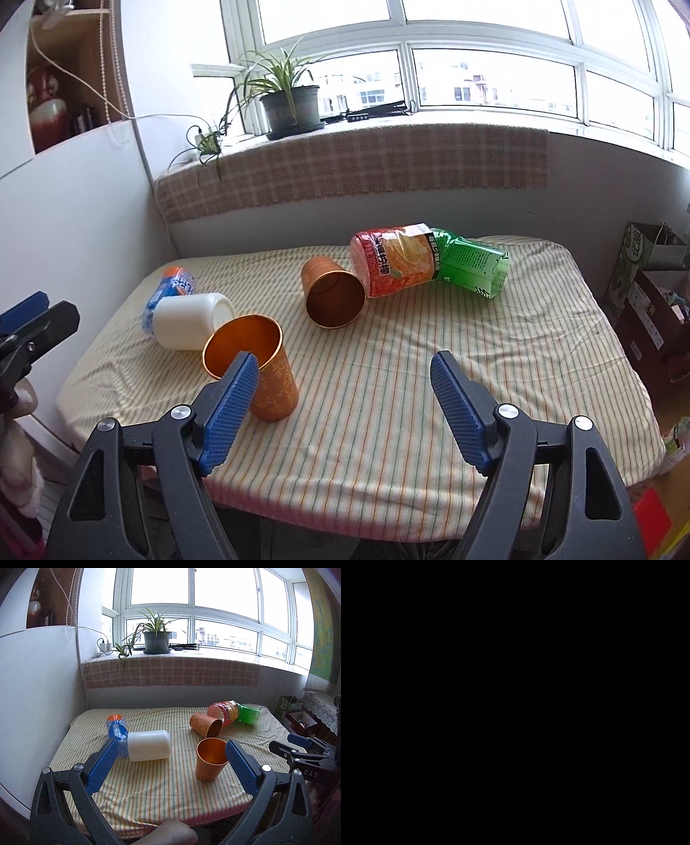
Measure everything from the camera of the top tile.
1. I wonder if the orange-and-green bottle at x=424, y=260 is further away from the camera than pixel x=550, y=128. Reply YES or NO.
NO
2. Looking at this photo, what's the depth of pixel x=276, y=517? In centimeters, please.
16.8
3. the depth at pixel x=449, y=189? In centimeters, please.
49.7
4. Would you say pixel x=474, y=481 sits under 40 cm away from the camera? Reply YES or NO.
YES
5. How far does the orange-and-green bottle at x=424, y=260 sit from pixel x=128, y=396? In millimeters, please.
415
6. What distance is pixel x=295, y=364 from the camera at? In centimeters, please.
29.3
